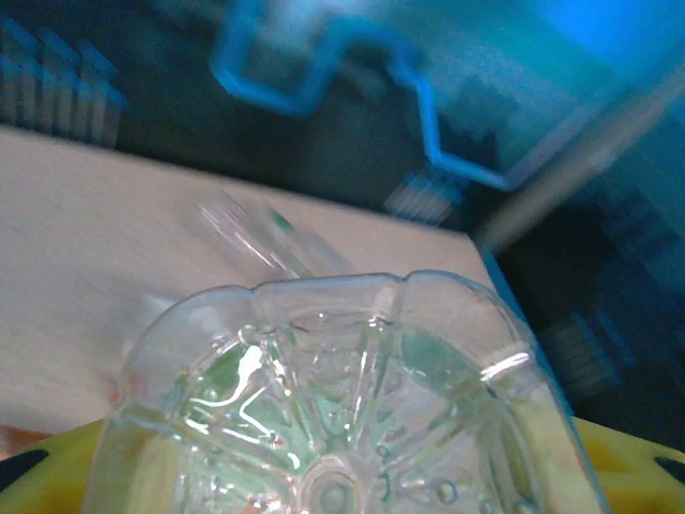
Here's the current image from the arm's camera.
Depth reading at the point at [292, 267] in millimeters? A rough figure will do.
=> 570 millimeters.
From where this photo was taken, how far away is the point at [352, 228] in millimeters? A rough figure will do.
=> 743 millimeters.
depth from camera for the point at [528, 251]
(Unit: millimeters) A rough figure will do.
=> 888 millimeters.
